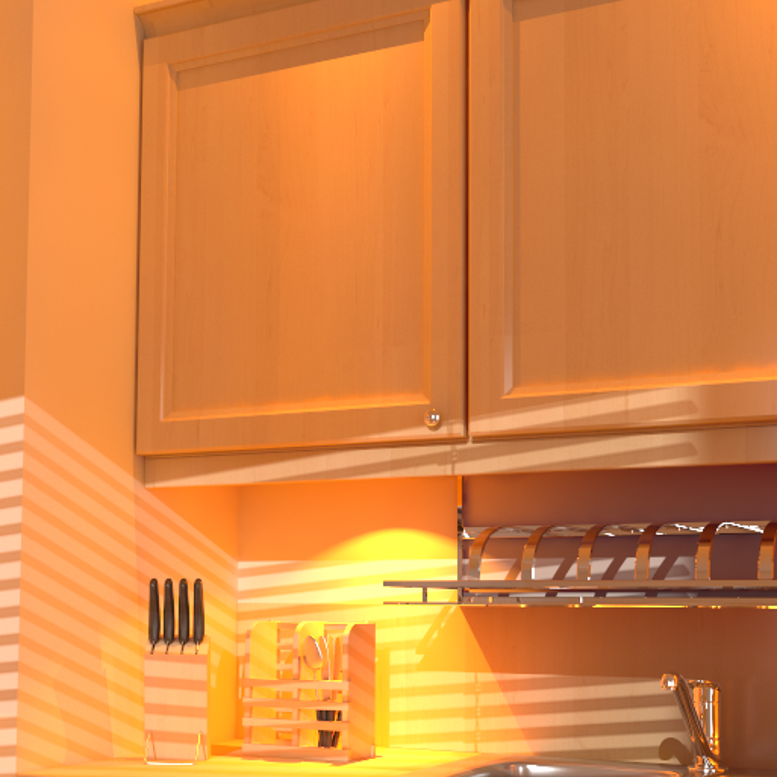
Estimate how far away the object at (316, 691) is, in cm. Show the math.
Endpoints: (308, 620), (308, 759)
Real size: about 23.2 cm
Size in the image = 759 - 620 = 139 px
Focal length: about 1340 px
Distance = focal length * real size / size in the image = 1340 * 23.2 / 139 = 223.7 cm
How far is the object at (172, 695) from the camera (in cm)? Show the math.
Endpoints: (177, 641), (177, 763)
Real size: about 19.6 cm
Size in the image = 763 - 641 = 122 px
Distance = focal length * real size / size in the image = 1340 * 19.6 / 122 = 215.3 cm
